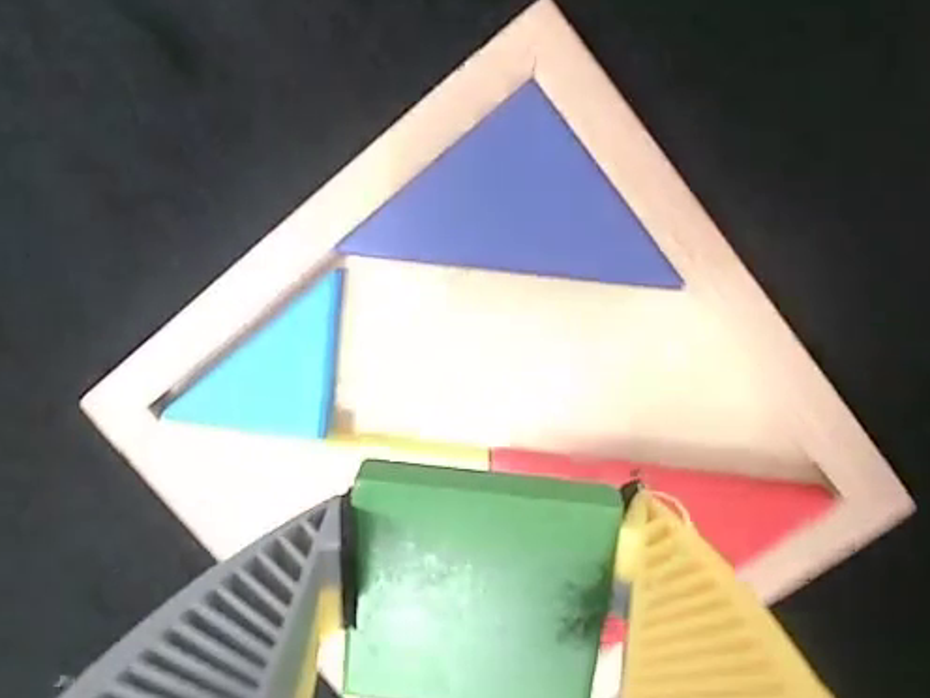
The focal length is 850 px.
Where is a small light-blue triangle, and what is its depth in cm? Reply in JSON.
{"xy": [272, 383], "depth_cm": 17.1}
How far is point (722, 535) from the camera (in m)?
0.168
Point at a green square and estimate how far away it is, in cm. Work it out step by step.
Location: (484, 569)
Edges: (359, 574), (606, 607)
Size in pixels = sqrt((606 - 359)^2 + (607 - 574)^2) = 249 px
True size ≈ 3.6 cm
Depth = focal length * true size / size in pixels = 850 * 3.6 / 249 = 12.3 cm
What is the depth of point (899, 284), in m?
0.160
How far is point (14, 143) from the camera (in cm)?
16.7
